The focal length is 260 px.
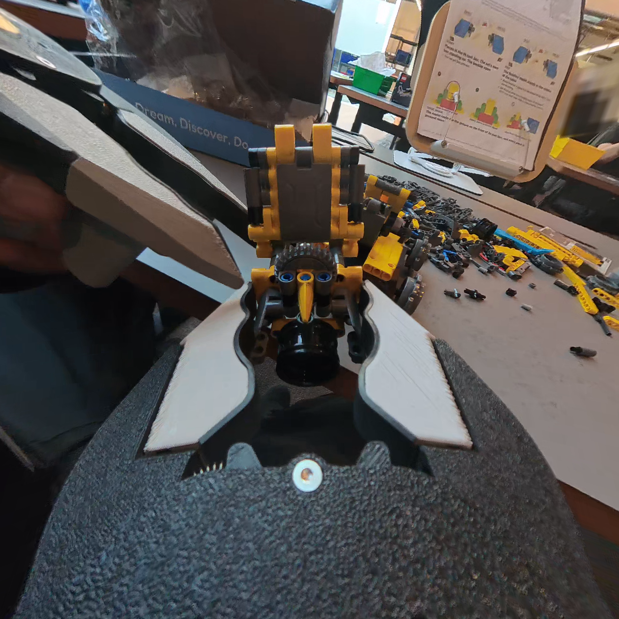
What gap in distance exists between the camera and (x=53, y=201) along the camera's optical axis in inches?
3.84

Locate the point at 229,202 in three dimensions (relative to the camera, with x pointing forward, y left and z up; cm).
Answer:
(14.3, 4.4, 5.9)

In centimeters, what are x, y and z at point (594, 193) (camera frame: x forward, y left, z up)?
(148.7, -162.9, 66.2)

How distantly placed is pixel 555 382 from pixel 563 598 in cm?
24.3

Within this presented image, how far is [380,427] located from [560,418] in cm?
21.2

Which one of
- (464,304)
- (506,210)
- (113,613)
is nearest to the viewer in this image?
(113,613)

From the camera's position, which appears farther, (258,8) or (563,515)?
(258,8)

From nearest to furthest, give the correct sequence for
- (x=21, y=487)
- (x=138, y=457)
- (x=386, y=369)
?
1. (x=138, y=457)
2. (x=386, y=369)
3. (x=21, y=487)

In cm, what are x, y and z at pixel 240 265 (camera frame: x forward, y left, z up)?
(22.1, 5.8, 3.7)

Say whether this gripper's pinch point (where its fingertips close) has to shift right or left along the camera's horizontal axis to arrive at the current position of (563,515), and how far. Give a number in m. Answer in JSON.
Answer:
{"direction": "right", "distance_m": 0.049}

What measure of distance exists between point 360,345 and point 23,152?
5.19 inches

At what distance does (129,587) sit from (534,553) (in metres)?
0.07

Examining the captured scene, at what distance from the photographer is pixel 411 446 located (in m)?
0.06

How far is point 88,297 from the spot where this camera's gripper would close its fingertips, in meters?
0.28

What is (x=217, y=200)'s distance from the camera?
0.14 meters

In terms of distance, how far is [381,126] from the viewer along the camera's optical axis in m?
1.68

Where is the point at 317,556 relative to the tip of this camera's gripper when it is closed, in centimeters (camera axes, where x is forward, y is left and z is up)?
(-11.1, -0.2, -5.4)

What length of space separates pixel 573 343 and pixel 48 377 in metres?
0.50

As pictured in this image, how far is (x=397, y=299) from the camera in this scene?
206 millimetres

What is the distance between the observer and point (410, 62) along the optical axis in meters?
4.69

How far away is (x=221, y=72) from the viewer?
37.6 centimetres

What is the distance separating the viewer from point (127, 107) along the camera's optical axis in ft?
0.46

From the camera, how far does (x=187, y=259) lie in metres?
0.10

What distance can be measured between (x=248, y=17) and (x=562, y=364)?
20.30 inches

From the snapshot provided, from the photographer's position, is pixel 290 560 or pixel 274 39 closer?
pixel 290 560

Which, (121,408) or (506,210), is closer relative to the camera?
(121,408)

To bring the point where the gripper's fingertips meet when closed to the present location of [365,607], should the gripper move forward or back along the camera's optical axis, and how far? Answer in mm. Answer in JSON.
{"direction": "back", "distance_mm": 116}
